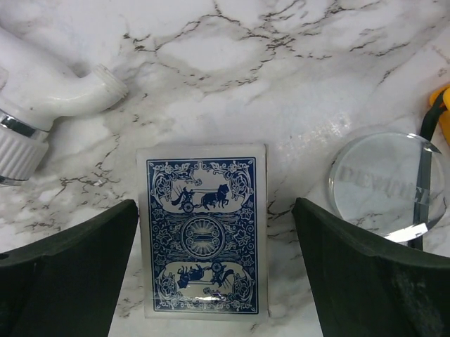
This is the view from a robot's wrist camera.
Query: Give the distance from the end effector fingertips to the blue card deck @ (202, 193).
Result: ~1.6 cm
